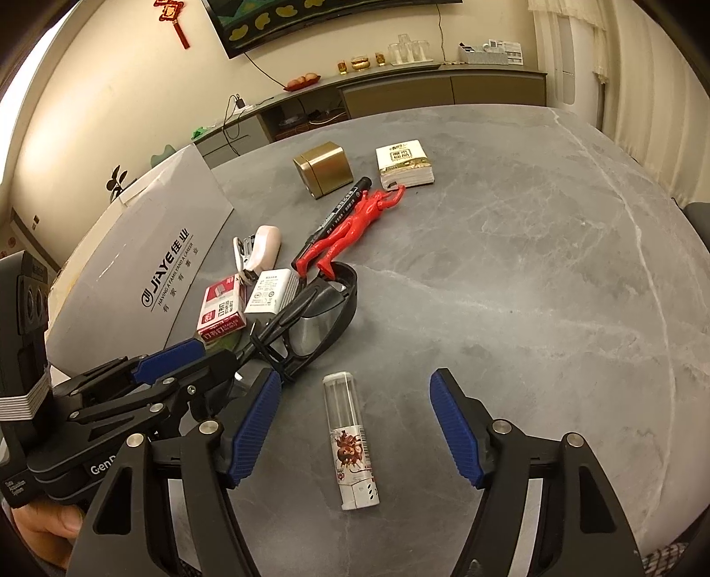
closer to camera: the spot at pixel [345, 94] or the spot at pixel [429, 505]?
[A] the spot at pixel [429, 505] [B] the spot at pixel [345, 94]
A
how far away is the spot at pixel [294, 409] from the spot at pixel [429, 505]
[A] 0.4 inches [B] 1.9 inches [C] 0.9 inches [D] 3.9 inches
D
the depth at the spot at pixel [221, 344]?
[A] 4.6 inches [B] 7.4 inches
B
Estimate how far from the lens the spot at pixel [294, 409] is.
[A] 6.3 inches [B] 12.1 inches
A
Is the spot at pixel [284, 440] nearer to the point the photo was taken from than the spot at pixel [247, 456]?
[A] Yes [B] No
B
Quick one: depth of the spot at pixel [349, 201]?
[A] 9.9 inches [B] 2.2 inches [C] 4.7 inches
A
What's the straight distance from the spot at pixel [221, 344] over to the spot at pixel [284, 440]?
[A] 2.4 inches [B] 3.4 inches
B
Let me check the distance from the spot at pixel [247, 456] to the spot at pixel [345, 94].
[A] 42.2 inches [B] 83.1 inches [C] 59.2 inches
C
